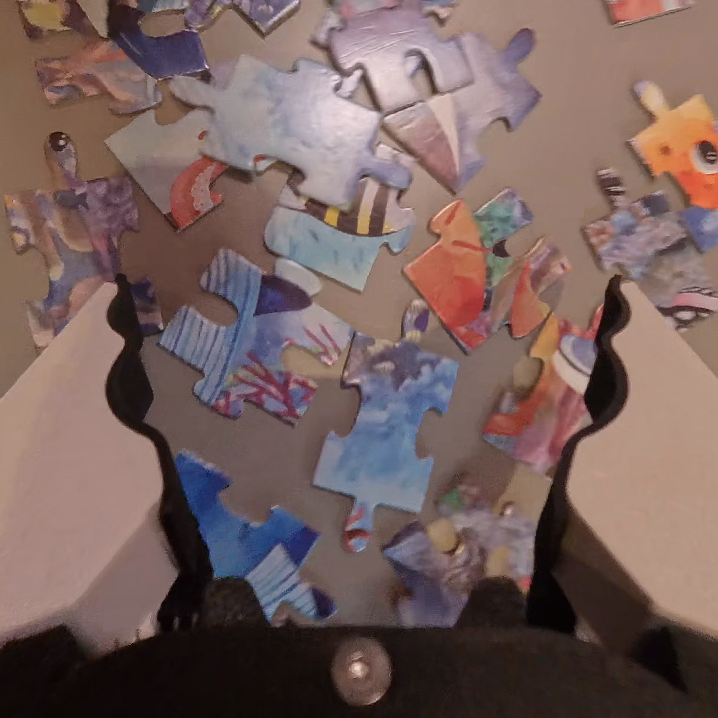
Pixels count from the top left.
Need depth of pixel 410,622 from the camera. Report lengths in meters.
0.160 m
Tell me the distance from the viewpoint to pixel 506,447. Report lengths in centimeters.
16.4 cm
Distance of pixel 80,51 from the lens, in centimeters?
14.5 cm
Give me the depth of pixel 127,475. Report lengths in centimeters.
7.5 cm
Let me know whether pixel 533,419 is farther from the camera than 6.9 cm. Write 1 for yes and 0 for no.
1
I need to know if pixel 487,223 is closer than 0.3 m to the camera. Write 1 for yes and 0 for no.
1
